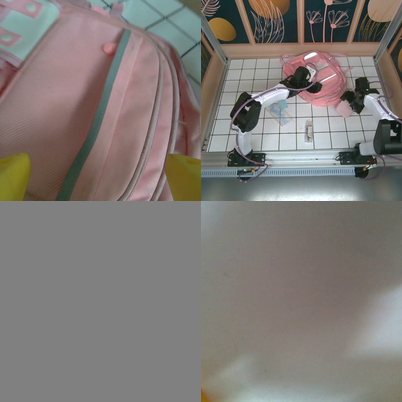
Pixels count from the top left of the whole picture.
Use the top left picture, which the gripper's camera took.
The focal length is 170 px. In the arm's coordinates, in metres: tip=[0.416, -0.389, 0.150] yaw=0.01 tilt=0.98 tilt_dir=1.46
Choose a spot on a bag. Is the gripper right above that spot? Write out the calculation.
Bag: pixel (46, 96)
Spot straight below the gripper: (87, 171)
Offset right in the picture ≈ -0.041 m
Offset up in the picture ≈ 0.064 m
Picture right, in the arm's axes = (cos(yaw), sin(yaw)) = (cos(0.01), sin(0.01)) = (1.000, 0.010)
Picture up, in the arm's axes = (-sin(yaw), cos(yaw)) = (-0.010, 1.000)
Move = offset right * picture right + offset up * picture up = -0.041 * (1.000, 0.010) + 0.064 * (-0.010, 1.000) = (-0.042, 0.064) m
New position = tip + move = (0.416, -0.389) + (-0.042, 0.064) = (0.374, -0.325) m
Length of the move = sqrt((-0.042)^2 + 0.064^2) = 0.077 m
Lined up (within 0.02 m)? 0.077 >= 0.02, so no
